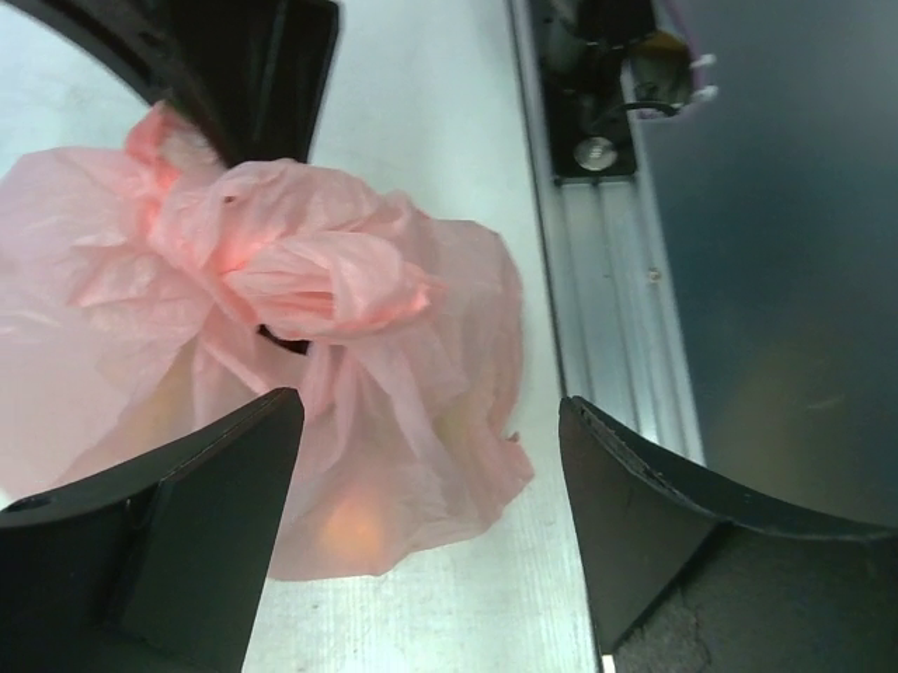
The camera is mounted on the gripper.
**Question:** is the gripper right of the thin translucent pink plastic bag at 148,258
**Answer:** Yes.

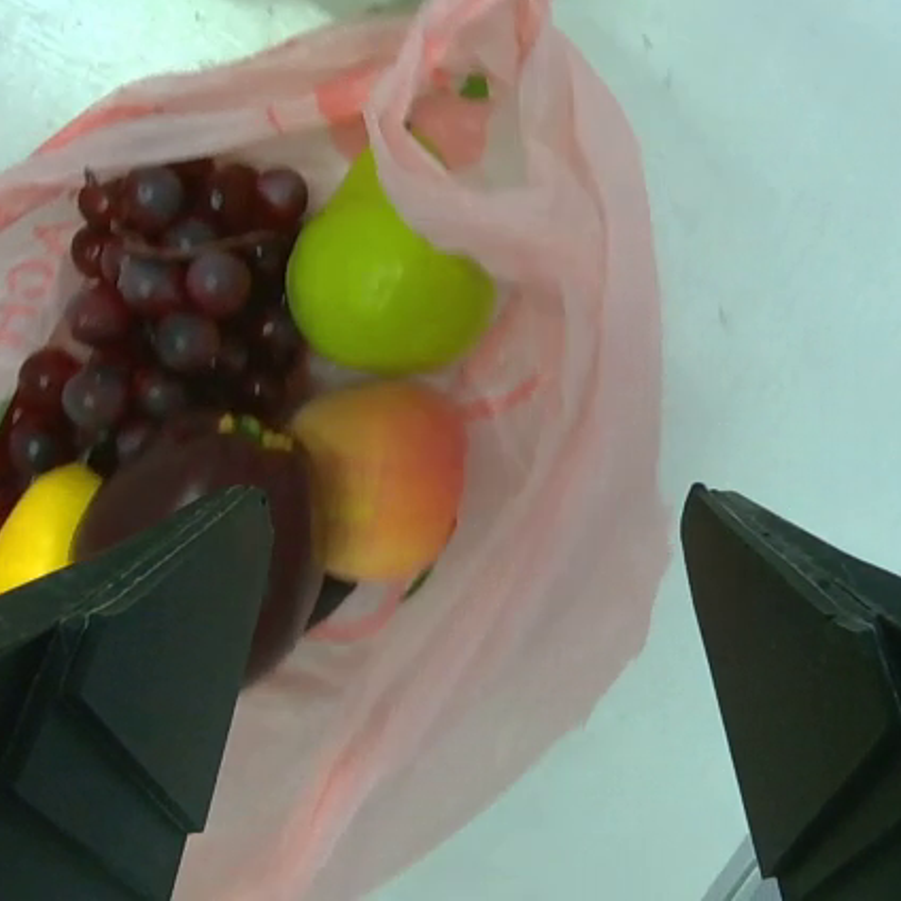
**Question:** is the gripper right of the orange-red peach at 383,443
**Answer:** Yes.

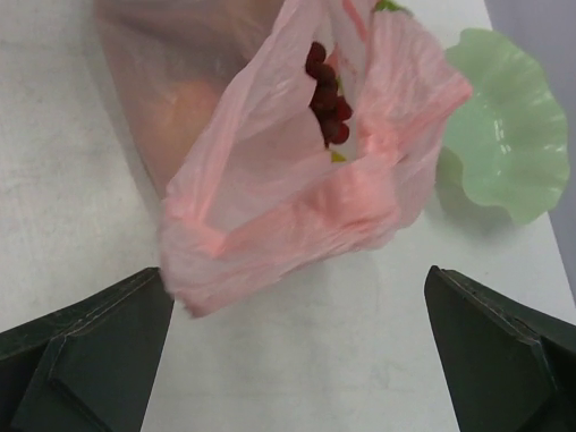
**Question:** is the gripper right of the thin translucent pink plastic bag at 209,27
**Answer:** Yes.

